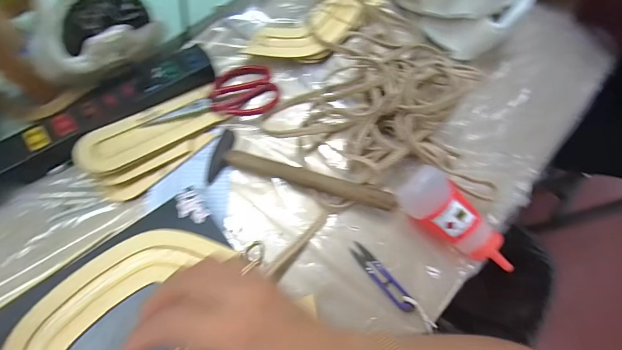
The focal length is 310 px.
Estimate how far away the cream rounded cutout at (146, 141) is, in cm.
43.3
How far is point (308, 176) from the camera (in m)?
0.414
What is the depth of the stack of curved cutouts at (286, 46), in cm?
50.8
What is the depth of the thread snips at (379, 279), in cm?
38.9
